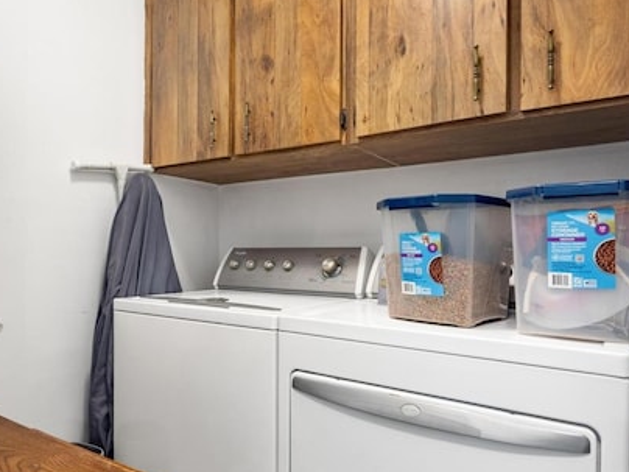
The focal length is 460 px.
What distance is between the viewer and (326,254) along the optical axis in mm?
1659

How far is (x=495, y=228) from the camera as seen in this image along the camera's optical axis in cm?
115

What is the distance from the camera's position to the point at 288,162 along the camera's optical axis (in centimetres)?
168

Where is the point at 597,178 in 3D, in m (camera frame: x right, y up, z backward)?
(0.80, 0.16, -1.46)

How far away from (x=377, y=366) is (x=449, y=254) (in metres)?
0.30

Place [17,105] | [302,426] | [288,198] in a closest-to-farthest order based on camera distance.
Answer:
[302,426]
[17,105]
[288,198]

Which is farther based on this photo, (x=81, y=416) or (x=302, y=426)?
(x=81, y=416)

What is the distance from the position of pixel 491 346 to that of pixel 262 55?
1157mm

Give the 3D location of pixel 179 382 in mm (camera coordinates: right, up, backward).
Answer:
(-391, -423, -1271)

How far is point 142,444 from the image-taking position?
135 centimetres

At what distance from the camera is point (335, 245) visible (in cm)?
184

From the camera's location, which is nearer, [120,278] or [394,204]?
[394,204]

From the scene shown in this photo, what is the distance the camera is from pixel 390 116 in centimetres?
133

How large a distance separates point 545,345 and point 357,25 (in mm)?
998

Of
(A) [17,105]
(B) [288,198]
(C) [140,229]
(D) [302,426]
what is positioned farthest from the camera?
(B) [288,198]

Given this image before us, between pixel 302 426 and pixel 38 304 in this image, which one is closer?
pixel 302 426

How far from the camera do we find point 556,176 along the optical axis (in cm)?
151

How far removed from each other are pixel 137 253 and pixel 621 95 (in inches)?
56.6

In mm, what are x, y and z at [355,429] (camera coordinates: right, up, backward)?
(86, -428, -1024)

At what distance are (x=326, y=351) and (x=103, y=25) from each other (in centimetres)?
143

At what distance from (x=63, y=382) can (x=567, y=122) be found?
169 centimetres

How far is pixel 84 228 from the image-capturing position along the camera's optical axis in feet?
5.09

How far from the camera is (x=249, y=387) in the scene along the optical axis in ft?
3.79
